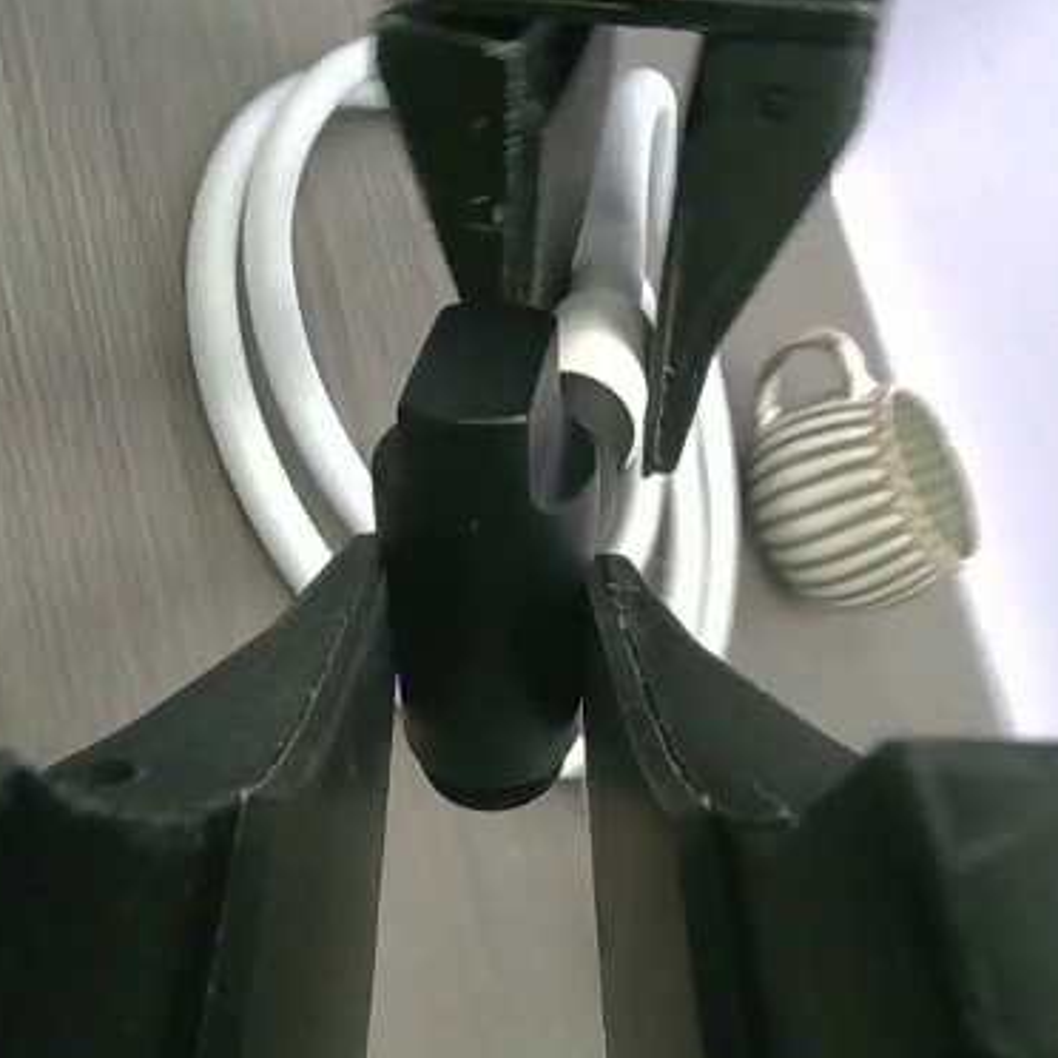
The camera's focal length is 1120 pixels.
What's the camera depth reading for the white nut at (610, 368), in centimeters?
about 17.2 cm
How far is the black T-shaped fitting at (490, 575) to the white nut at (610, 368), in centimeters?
about 6.1 cm
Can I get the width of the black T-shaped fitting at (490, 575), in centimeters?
about 2.4 cm
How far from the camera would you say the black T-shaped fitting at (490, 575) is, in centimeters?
about 12.0 cm
